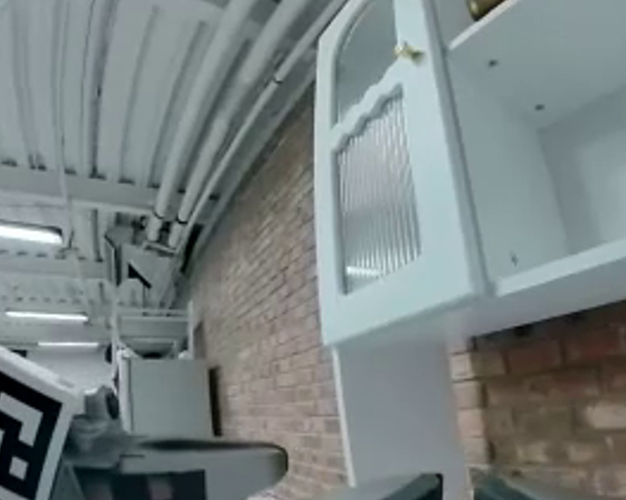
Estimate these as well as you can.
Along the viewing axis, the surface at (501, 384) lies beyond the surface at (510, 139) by one hundred thirty millimetres.
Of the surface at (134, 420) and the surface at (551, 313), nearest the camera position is the surface at (551, 313).
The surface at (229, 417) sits two thousand one hundred fifty-three millimetres from the camera.
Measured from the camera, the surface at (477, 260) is three hundred nine millimetres away.
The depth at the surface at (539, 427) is four hundred eighty-five millimetres.
